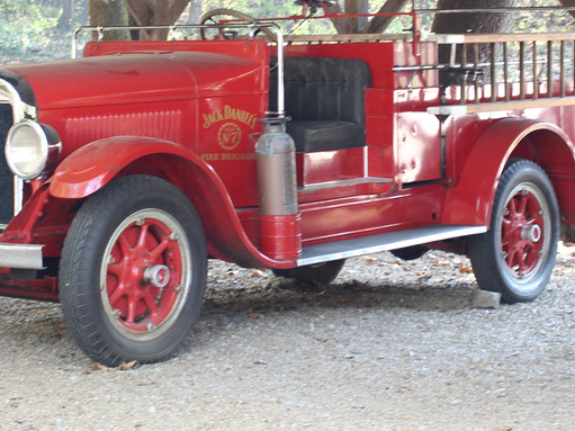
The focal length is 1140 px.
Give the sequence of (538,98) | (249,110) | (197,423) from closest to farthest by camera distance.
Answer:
1. (197,423)
2. (249,110)
3. (538,98)

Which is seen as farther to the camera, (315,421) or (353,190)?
(353,190)

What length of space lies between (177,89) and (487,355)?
192cm

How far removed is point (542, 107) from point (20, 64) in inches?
124

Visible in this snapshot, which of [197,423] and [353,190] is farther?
[353,190]

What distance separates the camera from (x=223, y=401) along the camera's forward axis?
445 cm

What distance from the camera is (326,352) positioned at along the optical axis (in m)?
5.30

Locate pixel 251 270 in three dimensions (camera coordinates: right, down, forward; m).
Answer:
(-0.25, 0.38, 7.95)

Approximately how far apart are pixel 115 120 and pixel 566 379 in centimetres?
231

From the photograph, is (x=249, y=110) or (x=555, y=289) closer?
(x=249, y=110)

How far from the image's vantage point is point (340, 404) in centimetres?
439

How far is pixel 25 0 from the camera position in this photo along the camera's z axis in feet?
109

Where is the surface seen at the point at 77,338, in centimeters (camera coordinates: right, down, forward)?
(-87, 50, 473)

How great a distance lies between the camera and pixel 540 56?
15273mm

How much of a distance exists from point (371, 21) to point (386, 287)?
21.0 feet

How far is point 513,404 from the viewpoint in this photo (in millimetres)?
4343

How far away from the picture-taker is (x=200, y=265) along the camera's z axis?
17.0 feet

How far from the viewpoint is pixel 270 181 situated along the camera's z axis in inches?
215

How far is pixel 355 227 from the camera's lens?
6146 mm

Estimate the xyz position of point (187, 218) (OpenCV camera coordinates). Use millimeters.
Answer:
(-450, 13, 5115)

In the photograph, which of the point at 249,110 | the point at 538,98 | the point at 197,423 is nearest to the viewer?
the point at 197,423

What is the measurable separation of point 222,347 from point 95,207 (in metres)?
1.02

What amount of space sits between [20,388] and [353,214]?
2.20 metres
